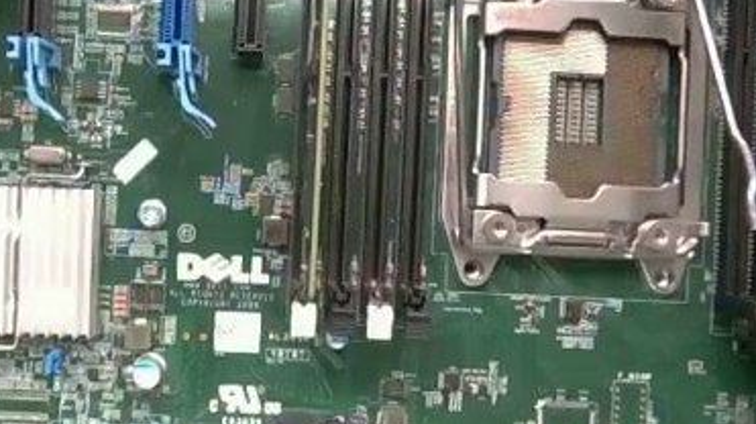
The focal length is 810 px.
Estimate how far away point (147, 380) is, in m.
0.230
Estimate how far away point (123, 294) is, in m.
0.230
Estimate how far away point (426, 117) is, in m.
0.231
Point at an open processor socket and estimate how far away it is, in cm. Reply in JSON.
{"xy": [575, 96], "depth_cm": 23.2}
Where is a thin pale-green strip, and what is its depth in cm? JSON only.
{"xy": [318, 68], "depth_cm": 23.0}
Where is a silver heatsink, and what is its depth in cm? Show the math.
Pixel: (17, 261)
Opposite edges: (14, 334), (20, 183)
Size in the image = √((20 − 14)² + (334 − 183)²) = 151 px
Real size ≈ 4.2 cm
Depth = focal length × real size ÷ size in the image = 810 × 4.2 ÷ 151 = 22.5 cm
